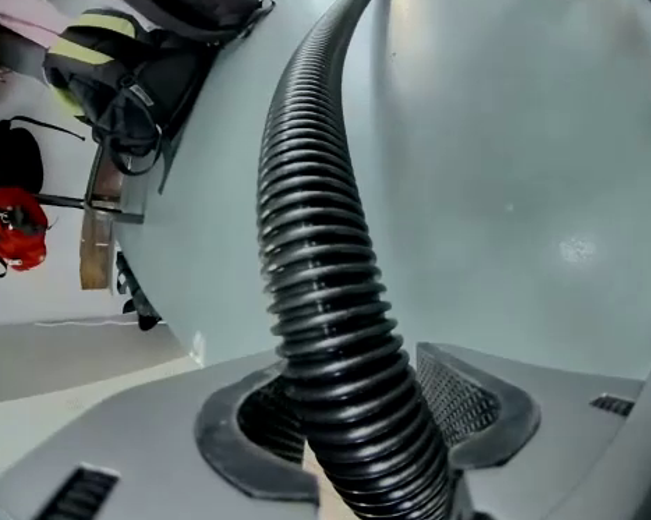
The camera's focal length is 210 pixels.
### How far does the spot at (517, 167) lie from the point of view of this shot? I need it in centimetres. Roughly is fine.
The spot at (517, 167) sits about 13 centimetres away.

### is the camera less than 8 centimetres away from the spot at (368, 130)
nope

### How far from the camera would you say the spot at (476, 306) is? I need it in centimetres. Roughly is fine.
That's 16 centimetres.

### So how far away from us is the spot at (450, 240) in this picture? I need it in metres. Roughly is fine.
0.17 metres.

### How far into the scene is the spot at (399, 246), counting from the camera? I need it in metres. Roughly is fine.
About 0.19 metres.

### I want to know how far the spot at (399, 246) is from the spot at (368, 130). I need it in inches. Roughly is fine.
roughly 5 inches

